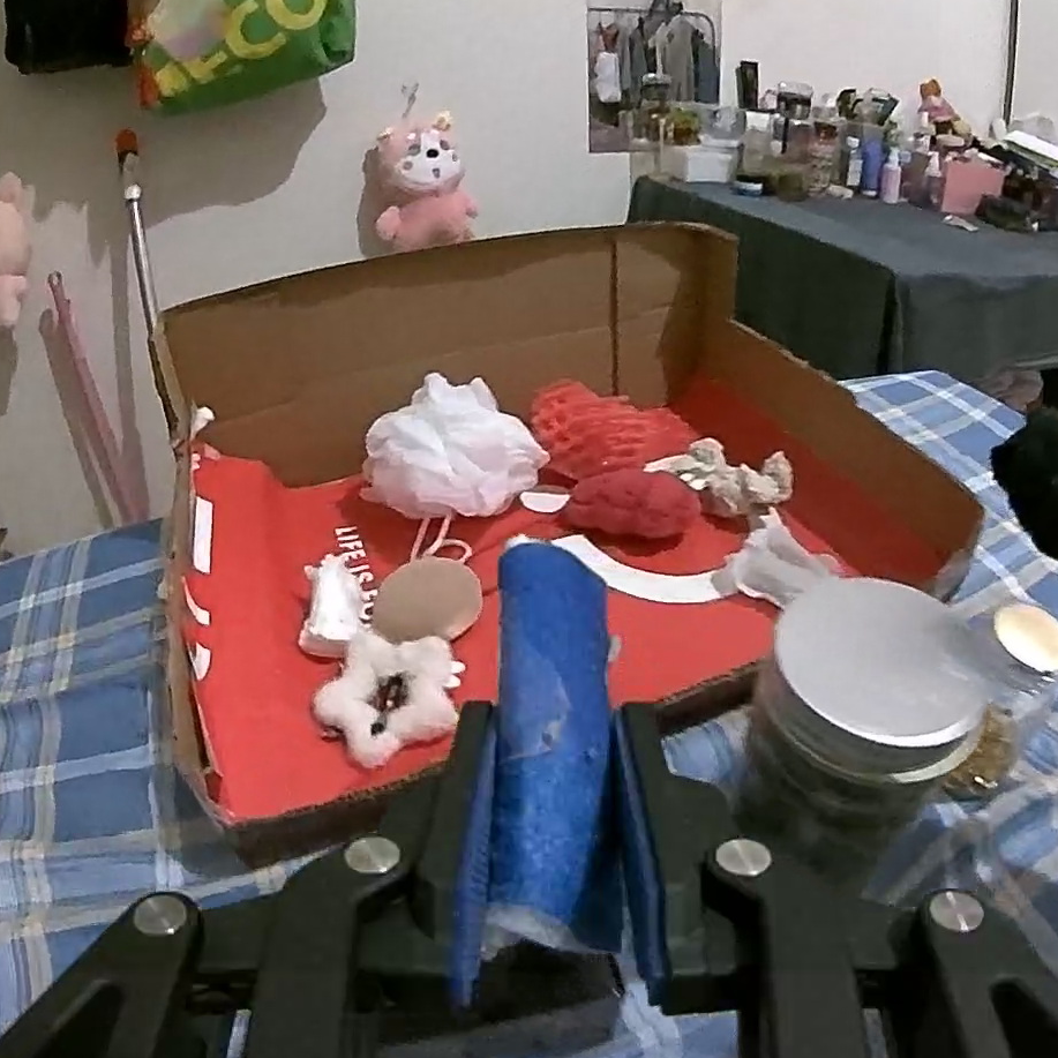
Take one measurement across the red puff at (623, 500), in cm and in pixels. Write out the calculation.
Real span ≈ 7.1 cm
Endpoints: (571, 494), (700, 511)
Apparent span = √((700 − 571)² + (511 − 494)²) = 130 px
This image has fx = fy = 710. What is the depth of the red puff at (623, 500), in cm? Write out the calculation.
Depth = focal length × real span ÷ apparent span = 710 × 7.1 ÷ 130 = 38.8 cm
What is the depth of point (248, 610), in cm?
31.3
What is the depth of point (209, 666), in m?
0.274
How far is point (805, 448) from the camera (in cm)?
41.2
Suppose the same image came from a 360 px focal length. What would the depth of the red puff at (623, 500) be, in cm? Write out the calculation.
Depth = focal length × real span ÷ apparent span = 360 × 7.1 ÷ 130 = 19.7 cm
